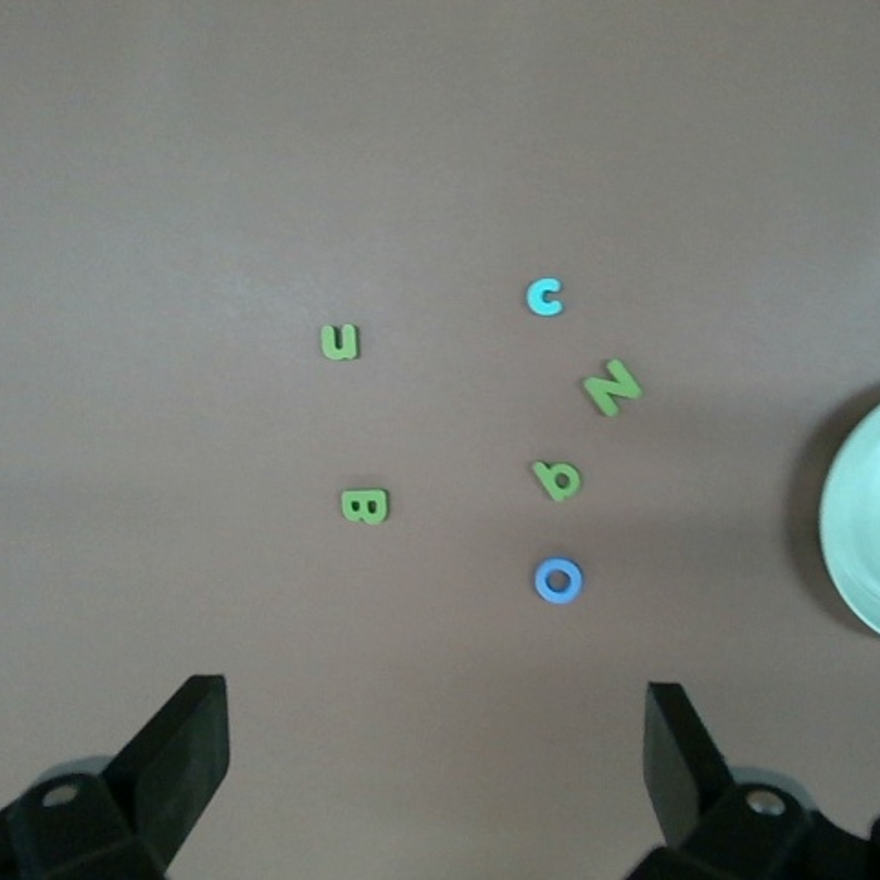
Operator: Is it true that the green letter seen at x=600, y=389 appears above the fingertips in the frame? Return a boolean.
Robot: true
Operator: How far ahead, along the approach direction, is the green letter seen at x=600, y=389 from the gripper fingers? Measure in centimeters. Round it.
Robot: 34 cm
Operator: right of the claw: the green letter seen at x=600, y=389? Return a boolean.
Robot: true
